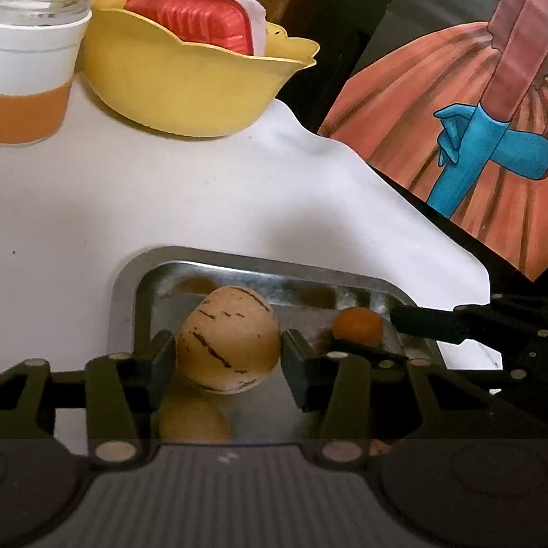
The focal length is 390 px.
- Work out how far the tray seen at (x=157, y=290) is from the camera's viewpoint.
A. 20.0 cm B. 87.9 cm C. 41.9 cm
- A
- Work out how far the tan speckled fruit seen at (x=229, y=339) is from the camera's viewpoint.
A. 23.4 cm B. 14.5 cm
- B
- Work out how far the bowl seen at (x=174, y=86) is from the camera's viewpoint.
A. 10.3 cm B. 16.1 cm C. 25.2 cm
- C
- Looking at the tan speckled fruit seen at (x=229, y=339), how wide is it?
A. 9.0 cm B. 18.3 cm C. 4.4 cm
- C
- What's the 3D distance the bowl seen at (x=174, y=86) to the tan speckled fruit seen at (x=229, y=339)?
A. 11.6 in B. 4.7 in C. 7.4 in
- C
